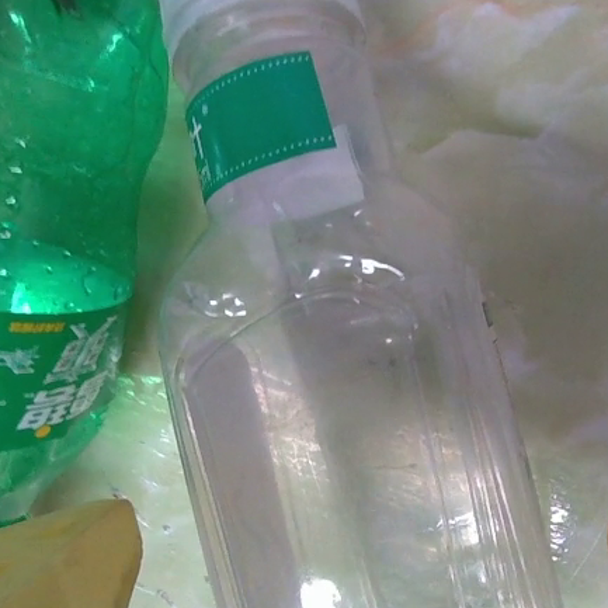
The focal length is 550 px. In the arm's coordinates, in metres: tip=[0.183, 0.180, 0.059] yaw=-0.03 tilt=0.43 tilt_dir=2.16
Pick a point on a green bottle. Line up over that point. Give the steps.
Green bottle: pixel (23, 250)
Spot straight below the gripper: (421, 431)
Offset right in the picture ~ -0.069 m
Offset up in the picture ~ 0.049 m
Picture right, in the arm's axes = (cos(yaw), sin(yaw)) = (cos(-0.03), sin(-0.03)) = (1.000, -0.030)
Picture up, in the arm's axes = (-sin(yaw), cos(yaw)) = (0.030, 1.000)
Move = offset right * picture right + offset up * picture up = -0.069 * (1.000, -0.030) + 0.049 * (0.030, 1.000) = (-0.068, 0.051) m
New position = tip + move = (0.183, 0.180) + (-0.068, 0.051) = (0.115, 0.231) m
Distance to move = sqrt((-0.068)**2 + 0.051**2) = 0.085 m
Lined up before the move (within 0.02 m)? 0.085 >= 0.02, so no
